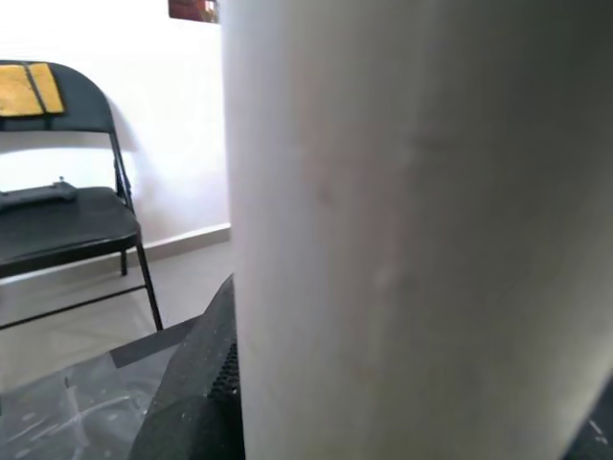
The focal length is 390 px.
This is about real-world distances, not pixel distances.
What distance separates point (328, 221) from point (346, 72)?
18 millimetres

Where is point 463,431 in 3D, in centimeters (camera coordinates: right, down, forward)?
(2.5, 3.3, 6.3)

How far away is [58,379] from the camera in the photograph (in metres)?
0.239

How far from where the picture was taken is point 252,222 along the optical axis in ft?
0.183

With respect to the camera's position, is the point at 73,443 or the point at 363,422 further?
the point at 73,443

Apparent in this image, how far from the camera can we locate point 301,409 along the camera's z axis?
0.064 metres

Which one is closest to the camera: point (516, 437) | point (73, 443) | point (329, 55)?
point (329, 55)

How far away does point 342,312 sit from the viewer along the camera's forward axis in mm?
56

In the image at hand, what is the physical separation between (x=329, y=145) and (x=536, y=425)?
5.7 centimetres

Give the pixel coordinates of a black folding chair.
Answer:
(57, 221)

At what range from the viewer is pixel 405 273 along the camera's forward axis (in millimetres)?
52

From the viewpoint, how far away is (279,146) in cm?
4.9

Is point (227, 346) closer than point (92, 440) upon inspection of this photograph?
Yes

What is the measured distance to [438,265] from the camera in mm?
51

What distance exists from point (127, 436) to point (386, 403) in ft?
0.674

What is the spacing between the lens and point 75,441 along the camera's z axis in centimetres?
20.6

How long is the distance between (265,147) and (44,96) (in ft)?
4.156

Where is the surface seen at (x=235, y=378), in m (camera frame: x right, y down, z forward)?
(-0.013, 0.026, 0.068)
